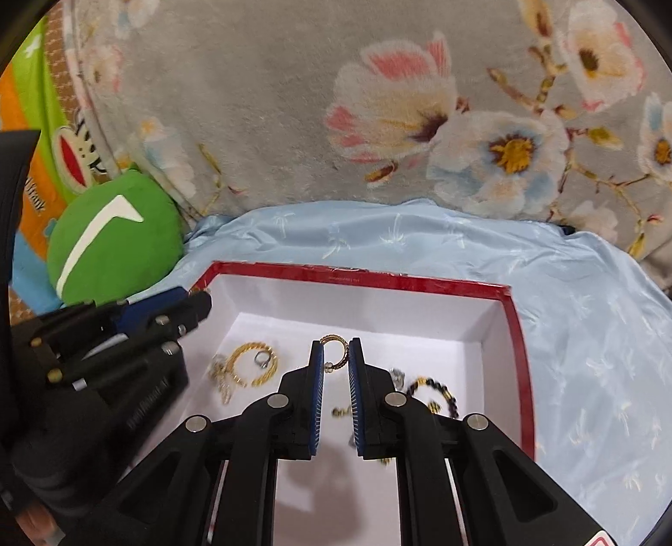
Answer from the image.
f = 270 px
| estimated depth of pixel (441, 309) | 0.252 meters |
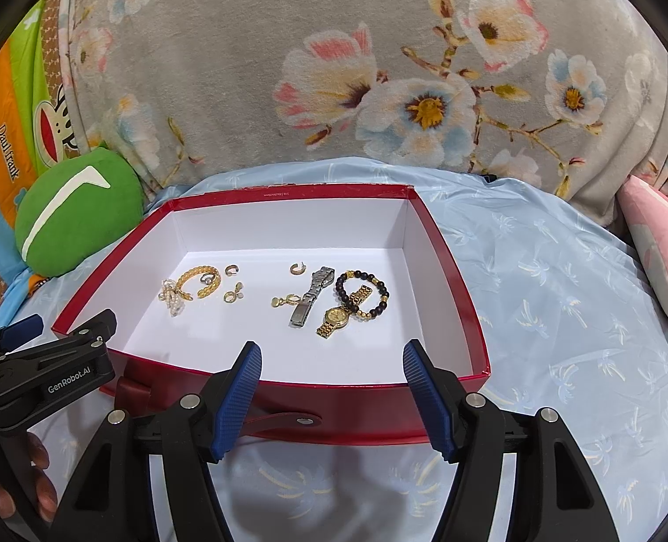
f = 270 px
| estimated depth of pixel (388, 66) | 0.340 meters |
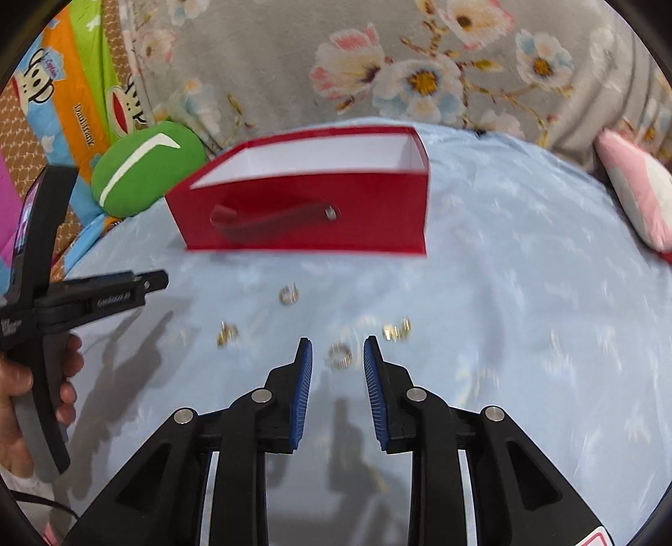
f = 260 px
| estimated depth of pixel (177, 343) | 0.213 meters |
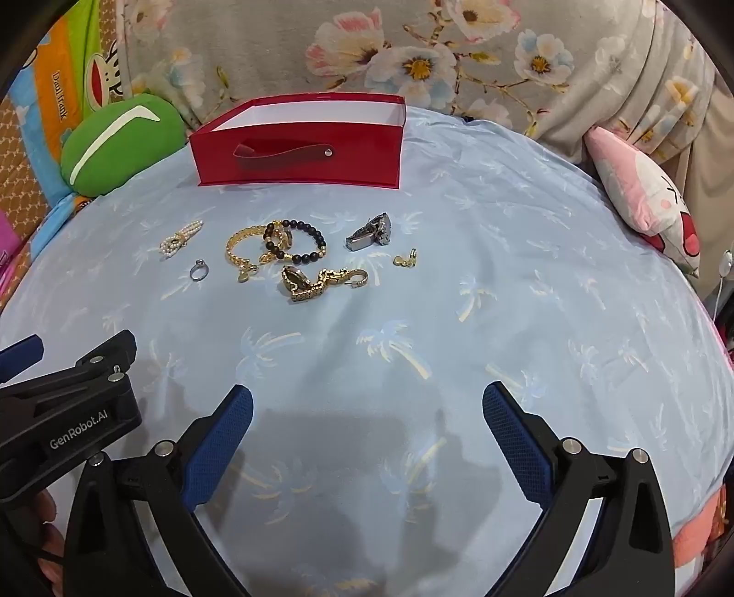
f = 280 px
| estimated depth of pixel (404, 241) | 0.283 meters |
